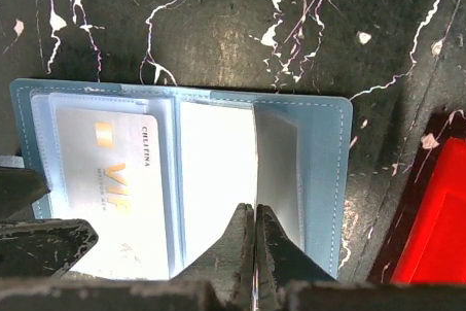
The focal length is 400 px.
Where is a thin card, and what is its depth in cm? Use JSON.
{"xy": [109, 149], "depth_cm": 18.9}
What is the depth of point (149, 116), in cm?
17.9
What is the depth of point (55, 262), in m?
0.15
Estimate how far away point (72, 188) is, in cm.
20.0
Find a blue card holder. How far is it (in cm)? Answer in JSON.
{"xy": [249, 147], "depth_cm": 17.6}
